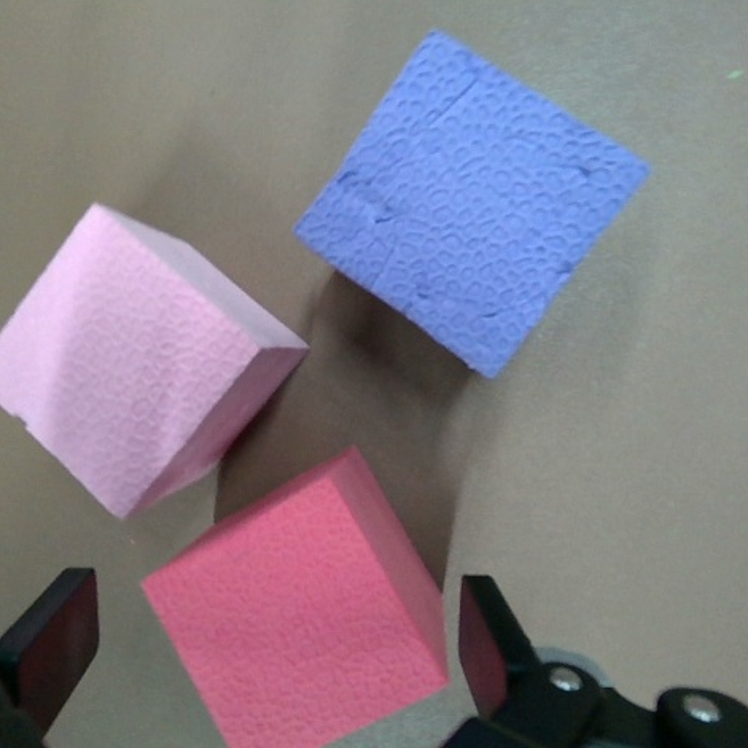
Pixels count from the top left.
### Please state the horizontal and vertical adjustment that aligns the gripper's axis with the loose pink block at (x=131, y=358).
I'd say 0.038 metres left and 0.066 metres up.

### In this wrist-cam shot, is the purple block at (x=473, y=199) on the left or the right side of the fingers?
From what I can see, right.

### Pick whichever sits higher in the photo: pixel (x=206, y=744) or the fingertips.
In the photo, the fingertips appear higher than pixel (x=206, y=744).

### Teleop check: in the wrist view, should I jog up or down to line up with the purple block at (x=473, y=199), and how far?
0.104 metres up in the tool frame.

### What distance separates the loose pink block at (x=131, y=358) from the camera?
Looks like 0.159 metres.

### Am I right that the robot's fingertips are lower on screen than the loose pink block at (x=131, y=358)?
Yes.

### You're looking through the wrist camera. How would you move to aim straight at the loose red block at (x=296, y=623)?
That's 0.005 metres right and 0.000 metres down.

